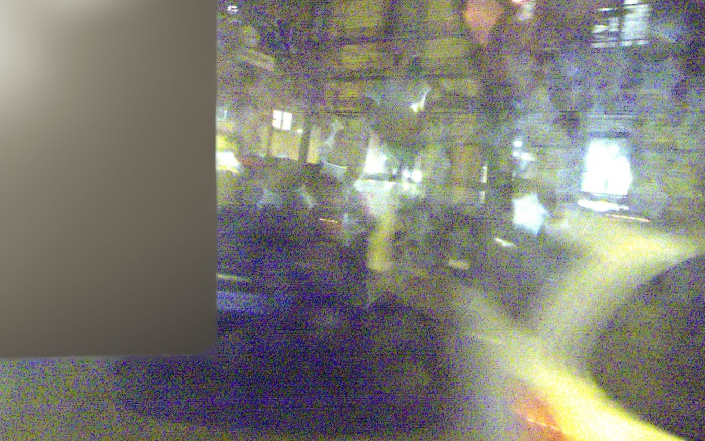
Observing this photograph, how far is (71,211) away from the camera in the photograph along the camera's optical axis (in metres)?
4.68

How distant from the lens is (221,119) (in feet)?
35.6

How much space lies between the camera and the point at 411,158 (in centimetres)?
1085

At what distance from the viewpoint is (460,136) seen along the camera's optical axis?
40.5 ft

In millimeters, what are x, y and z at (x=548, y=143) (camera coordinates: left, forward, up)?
(-4329, 11007, 1636)

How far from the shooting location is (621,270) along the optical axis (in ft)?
4.58

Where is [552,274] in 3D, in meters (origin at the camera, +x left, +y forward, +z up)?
(-0.80, 2.02, -0.21)

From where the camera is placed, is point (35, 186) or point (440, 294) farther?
point (440, 294)

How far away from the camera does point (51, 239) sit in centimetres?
461

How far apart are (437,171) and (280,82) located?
14.9 feet

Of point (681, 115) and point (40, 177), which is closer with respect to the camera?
point (40, 177)

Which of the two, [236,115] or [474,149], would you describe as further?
[474,149]

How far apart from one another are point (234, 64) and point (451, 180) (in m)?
5.55

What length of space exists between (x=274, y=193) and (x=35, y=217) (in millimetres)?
2565

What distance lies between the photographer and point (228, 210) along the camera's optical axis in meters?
3.25

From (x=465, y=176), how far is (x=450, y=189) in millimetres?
487

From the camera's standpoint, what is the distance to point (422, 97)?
11.1 metres

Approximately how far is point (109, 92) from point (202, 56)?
26998 mm

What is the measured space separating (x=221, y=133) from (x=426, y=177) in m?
25.8

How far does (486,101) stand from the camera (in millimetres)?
8638

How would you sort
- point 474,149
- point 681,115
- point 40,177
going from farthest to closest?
point 474,149
point 681,115
point 40,177

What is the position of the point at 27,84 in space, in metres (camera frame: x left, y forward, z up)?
(18.55, 31.37, 7.56)

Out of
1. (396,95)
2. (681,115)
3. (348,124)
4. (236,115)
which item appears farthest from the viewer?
(348,124)
